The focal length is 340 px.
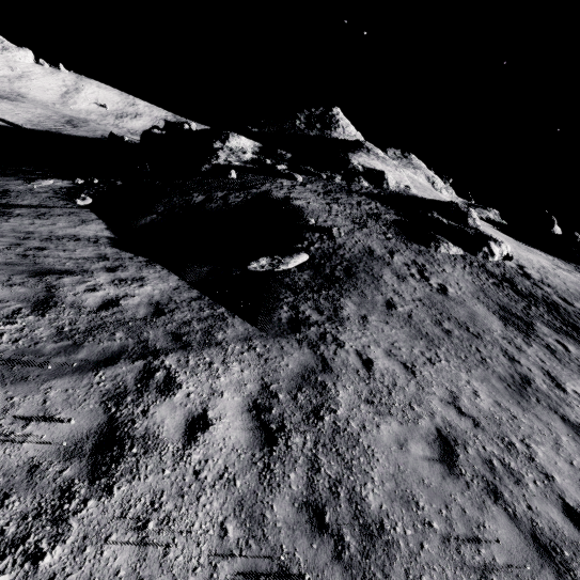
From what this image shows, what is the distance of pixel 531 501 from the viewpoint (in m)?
5.04

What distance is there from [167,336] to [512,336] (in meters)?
10.9

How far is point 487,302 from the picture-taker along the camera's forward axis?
1402cm

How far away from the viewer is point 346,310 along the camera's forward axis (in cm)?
1013

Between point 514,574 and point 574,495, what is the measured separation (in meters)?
2.45

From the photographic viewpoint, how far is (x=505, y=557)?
13.5ft

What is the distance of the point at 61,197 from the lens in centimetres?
1696

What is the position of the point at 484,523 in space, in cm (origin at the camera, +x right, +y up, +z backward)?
(264, -317, -446)

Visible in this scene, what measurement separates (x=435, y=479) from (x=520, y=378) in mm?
5418

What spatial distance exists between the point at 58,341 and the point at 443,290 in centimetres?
1319

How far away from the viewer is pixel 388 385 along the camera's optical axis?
698 cm

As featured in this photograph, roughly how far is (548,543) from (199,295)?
8427 millimetres

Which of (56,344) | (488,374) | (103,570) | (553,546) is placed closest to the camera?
(103,570)

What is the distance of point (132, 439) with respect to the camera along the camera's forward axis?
4.39 meters

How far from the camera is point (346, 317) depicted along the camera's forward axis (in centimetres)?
960

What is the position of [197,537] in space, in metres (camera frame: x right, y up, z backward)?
(-1.00, -2.68, -3.61)

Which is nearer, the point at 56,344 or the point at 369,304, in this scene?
the point at 56,344

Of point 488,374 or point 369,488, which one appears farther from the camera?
point 488,374

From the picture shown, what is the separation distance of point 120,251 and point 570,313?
19.3 meters

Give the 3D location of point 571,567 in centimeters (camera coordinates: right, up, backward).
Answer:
(362, -357, -418)

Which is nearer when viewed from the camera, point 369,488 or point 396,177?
point 369,488

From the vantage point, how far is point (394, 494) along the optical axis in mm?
4598

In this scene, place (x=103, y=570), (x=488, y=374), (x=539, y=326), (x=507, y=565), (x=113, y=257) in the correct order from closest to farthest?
1. (x=103, y=570)
2. (x=507, y=565)
3. (x=488, y=374)
4. (x=113, y=257)
5. (x=539, y=326)
